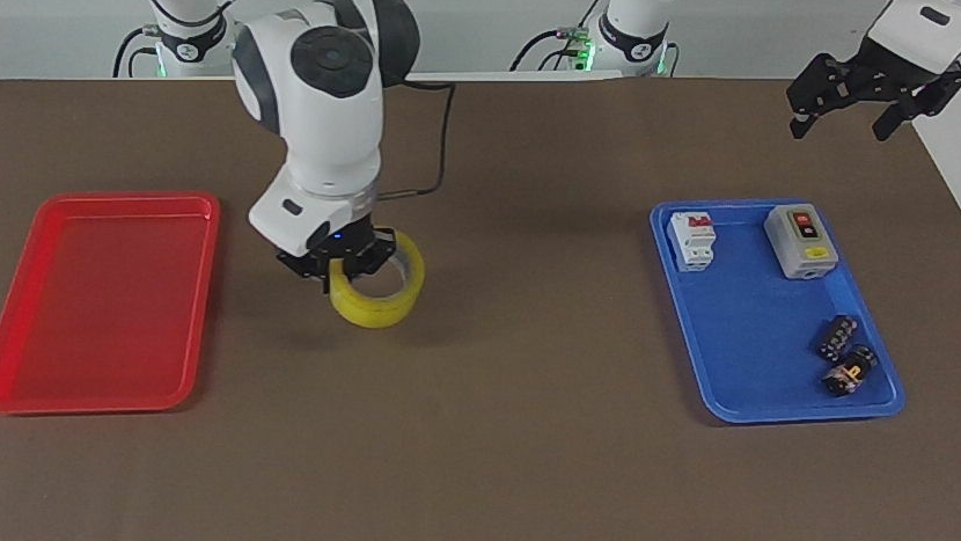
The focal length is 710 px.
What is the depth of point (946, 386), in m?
0.93
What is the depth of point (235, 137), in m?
1.17
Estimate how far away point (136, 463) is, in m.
0.85
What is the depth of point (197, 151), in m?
1.14
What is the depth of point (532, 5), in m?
1.91
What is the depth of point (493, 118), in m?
1.20
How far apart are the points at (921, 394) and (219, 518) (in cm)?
89.2
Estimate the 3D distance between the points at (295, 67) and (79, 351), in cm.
58.4
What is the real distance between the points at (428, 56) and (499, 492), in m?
1.43
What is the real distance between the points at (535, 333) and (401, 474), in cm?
26.0
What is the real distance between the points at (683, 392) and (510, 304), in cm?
25.0
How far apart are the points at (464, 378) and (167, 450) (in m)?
0.38
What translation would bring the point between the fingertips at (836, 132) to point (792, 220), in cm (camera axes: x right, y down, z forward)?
8.8, 9.6, 25.7
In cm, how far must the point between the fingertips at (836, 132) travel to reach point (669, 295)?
31.5
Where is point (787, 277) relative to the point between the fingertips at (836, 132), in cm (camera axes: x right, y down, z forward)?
8.0, 17.7, 25.5
